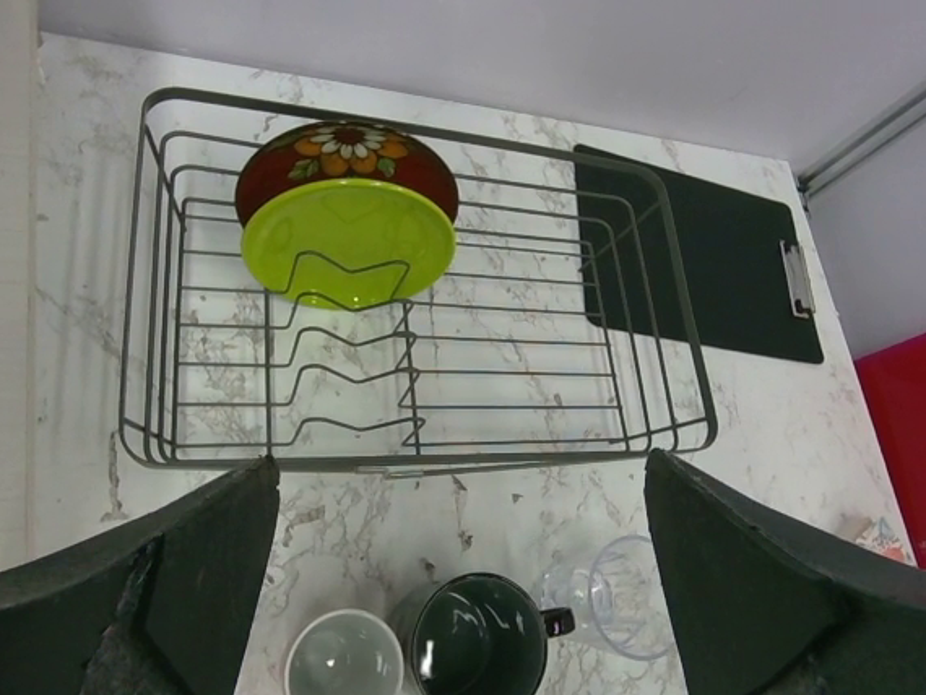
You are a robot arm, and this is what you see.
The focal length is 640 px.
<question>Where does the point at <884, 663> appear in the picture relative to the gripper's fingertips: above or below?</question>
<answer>below</answer>
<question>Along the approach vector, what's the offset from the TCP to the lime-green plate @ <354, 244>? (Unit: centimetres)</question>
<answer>28.0 cm</answer>
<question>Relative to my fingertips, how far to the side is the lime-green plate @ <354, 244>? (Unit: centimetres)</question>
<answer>left: 7.6 cm</answer>
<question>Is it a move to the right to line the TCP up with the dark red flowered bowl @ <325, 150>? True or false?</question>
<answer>false</answer>
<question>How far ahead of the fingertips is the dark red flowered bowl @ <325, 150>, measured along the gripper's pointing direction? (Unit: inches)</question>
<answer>11.6 in</answer>
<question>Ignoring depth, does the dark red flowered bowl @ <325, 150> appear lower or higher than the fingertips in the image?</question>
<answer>higher</answer>
